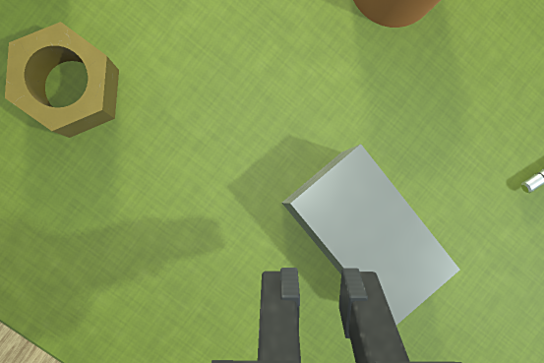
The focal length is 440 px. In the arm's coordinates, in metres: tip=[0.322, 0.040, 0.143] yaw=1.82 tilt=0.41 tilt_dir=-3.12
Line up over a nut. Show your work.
Nut: at (36, 68)
Where the gripper would land: (293, 262)
Gap right in the image ≈ -0.113 m
Gap up in the image ≈ 0.086 m
Image right, in the arm's axes = (cos(yaw), sin(yaw)) = (cos(1.82), sin(1.82)) = (-0.247, 0.969)
Image up, in the arm's axes = (-sin(yaw), cos(yaw)) = (-0.969, -0.247)
Move = gap right * image right + gap up * image up = -0.113 * (-0.247, 0.969) + 0.086 * (-0.969, -0.247) = (-0.055, -0.131) m
Goal = tip + move = (0.322, 0.040) + (-0.055, -0.131) = (0.267, -0.091) m
Length of the move = sqrt((-0.055)^2 + (-0.131)^2) = 0.142 m
Already lined up (within 0.02 m)? 0.142 >= 0.02, so no
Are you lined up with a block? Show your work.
Block: at (371, 229)
Where the gripper would land: (293, 262)
Gap right in the image ≈ 0.028 m
Gap up in the image ≈ 0.018 m
Image right, in the arm's axes = (cos(yaw), sin(yaw)) = (cos(1.82), sin(1.82)) = (-0.247, 0.969)
Image up, in the arm's axes = (-sin(yaw), cos(yaw)) = (-0.969, -0.247)
Move = gap right * image right + gap up * image up = 0.028 * (-0.247, 0.969) + 0.018 * (-0.969, -0.247) = (-0.024, 0.023) m
Goal = tip + move = (0.322, 0.040) + (-0.024, 0.023) = (0.298, 0.063) m
Length of the move = sqrt((-0.024)^2 + 0.023^2) = 0.033 m
Lined up (within 0.02 m)? 0.033 >= 0.02, so no
